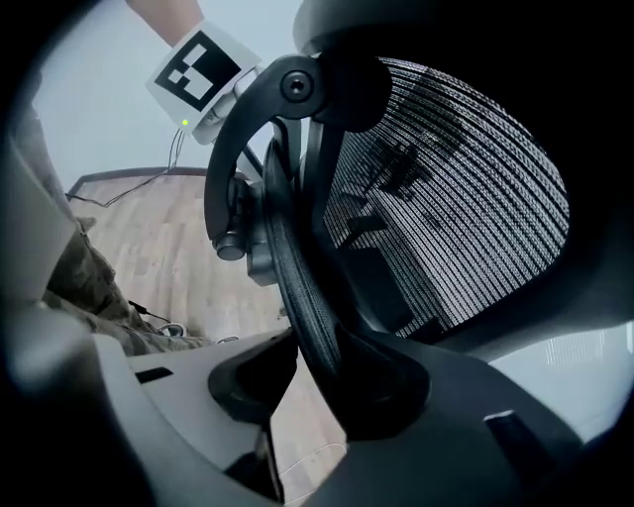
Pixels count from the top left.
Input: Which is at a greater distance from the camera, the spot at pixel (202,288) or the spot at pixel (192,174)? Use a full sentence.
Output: Of the pair the spot at pixel (202,288) and the spot at pixel (192,174), the one farther out is the spot at pixel (192,174).
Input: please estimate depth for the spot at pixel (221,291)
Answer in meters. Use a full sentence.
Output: The spot at pixel (221,291) appears at a camera distance of 0.810 m.
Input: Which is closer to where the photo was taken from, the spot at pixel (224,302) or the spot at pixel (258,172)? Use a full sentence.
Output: The nearer to the camera, of the spot at pixel (224,302) and the spot at pixel (258,172), is the spot at pixel (258,172).
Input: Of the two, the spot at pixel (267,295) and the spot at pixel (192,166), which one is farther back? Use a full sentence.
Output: In terms of distance to the camera, between the spot at pixel (267,295) and the spot at pixel (192,166) the larger belongs to the spot at pixel (192,166).
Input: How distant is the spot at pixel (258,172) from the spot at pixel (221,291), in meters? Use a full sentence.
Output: The distance separating the spot at pixel (221,291) and the spot at pixel (258,172) is roughly 0.887 m.
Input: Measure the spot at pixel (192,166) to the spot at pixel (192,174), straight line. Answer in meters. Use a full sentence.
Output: The Euclidean distance from the spot at pixel (192,166) to the spot at pixel (192,174) measures 0.087 m.
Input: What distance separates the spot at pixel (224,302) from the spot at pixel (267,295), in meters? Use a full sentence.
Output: The estimated distance from the spot at pixel (267,295) to the spot at pixel (224,302) is 0.272 m.
